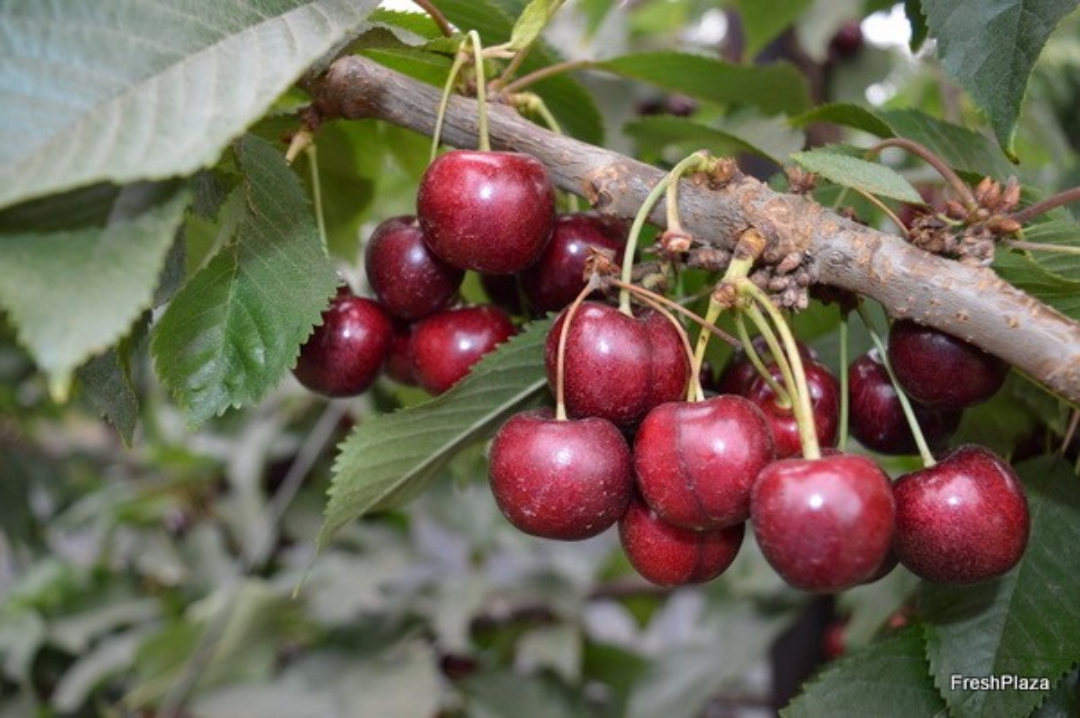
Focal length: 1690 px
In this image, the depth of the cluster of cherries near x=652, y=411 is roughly 32.1cm.
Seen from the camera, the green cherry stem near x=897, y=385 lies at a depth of 34.5cm.
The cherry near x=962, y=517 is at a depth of 31.6cm.
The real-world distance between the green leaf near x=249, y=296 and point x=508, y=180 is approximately 5.8cm.
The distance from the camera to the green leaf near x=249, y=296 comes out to 34.5cm.
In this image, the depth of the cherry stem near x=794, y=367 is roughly 30.8cm.
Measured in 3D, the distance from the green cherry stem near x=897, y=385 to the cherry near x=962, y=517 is 3.8cm.
